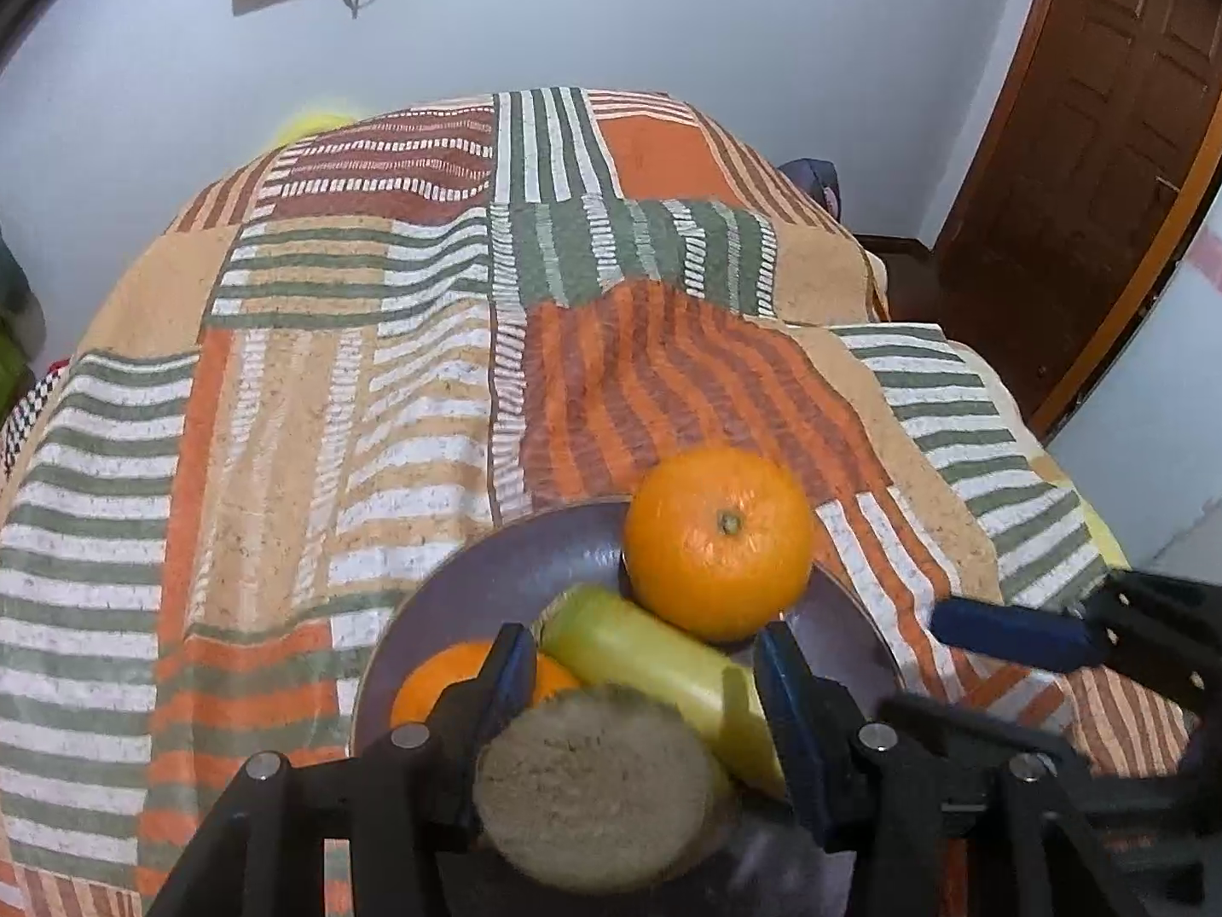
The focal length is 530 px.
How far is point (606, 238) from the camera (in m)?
0.33
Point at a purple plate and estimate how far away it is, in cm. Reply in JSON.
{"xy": [845, 643], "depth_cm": 18.7}
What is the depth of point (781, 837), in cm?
14.8
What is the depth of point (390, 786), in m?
0.06
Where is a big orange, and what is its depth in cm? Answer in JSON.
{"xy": [721, 545], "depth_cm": 15.9}
